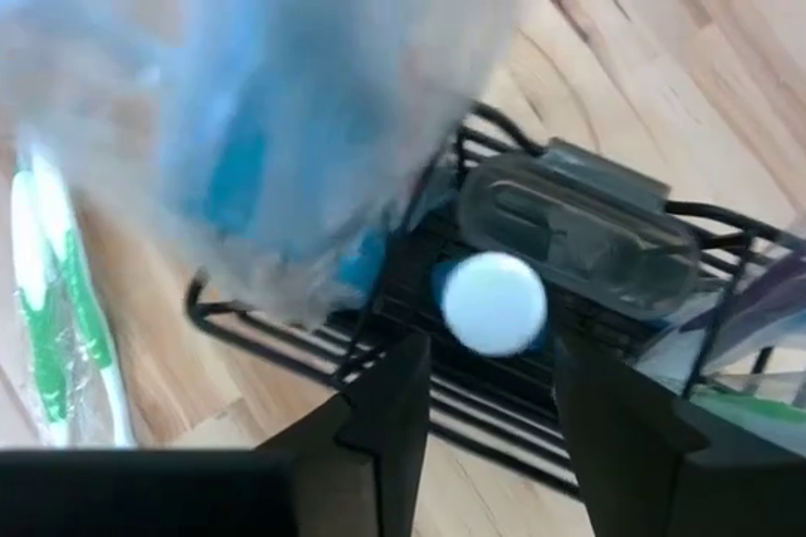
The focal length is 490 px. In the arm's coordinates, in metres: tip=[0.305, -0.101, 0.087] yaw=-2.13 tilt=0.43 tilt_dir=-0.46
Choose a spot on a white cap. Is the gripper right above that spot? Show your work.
White cap: pixel (494, 293)
Going straight down, the gripper lands at: (493, 352)
Error right in the picture ~ 0.000 m
Error up in the picture ~ 0.014 m
Picture right, in the arm's axes = (cos(yaw), sin(yaw)) = (cos(-2.13), sin(-2.13)) = (-0.531, -0.848)
Picture up, in the arm's axes = (-sin(yaw), cos(yaw)) = (0.848, -0.531)
Move = error right * picture right + error up * picture up = 0.000 * (-0.531, -0.848) + 0.014 * (0.848, -0.531) = (0.012, -0.007) m
New position = tip + move = (0.305, -0.101) + (0.012, -0.007) = (0.317, -0.108) m
Length of the move = sqrt(0.012**2 + (-0.007)**2) = 0.014 m
Lined up (within 0.02 m)? 0.014 < 0.02, so yes
